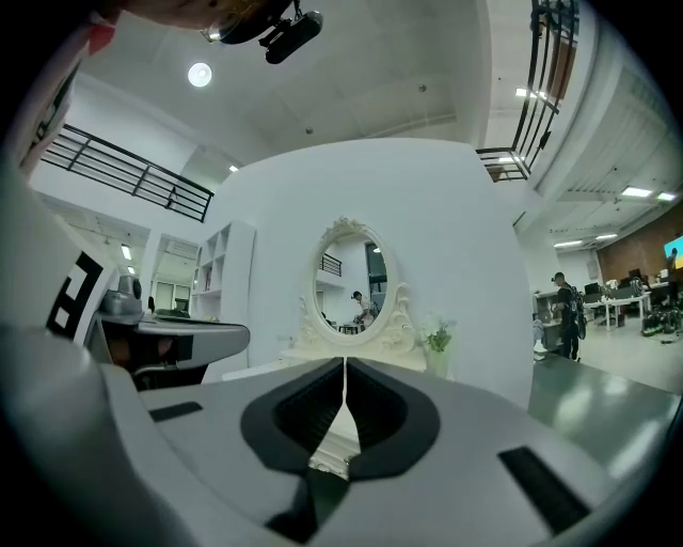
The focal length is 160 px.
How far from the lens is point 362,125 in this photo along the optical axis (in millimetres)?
3572

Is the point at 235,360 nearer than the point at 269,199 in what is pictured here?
Yes

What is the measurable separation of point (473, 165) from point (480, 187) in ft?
0.600

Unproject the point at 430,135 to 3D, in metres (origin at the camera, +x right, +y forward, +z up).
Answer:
(2.387, 3.282, 3.881)

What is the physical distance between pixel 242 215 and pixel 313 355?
1.766 m

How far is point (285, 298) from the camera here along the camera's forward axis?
1.081 m

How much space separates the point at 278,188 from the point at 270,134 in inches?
162.91

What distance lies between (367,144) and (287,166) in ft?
2.982

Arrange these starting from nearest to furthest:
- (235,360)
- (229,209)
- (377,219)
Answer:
(377,219) < (235,360) < (229,209)

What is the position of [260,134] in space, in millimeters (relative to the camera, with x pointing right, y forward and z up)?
(-2504, 3598, 4269)

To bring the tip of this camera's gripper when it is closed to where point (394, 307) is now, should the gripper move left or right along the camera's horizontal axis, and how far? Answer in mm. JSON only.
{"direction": "right", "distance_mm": 234}

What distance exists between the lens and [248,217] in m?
1.583

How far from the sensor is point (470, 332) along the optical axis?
1.864ft

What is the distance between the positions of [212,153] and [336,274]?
5562mm

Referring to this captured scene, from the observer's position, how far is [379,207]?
0.886m

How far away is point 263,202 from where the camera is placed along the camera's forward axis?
1.508 meters

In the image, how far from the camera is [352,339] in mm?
755

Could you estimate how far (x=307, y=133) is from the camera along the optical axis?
3.678 metres

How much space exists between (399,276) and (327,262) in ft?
1.447

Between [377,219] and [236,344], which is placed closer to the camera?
[236,344]

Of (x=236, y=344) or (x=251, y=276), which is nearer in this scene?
(x=236, y=344)

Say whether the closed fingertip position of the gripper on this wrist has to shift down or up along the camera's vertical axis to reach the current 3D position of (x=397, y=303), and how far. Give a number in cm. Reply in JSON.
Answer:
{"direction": "down", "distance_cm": 7.5}

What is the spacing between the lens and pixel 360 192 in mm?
974

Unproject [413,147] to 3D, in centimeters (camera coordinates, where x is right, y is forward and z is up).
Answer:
(47.9, 89.0, 88.2)

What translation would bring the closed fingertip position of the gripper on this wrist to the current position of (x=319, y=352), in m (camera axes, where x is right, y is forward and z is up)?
(-0.128, 0.726, -0.367)

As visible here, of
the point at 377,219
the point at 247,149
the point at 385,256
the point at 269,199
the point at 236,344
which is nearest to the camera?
the point at 236,344

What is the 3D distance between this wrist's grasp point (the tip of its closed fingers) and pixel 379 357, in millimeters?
693
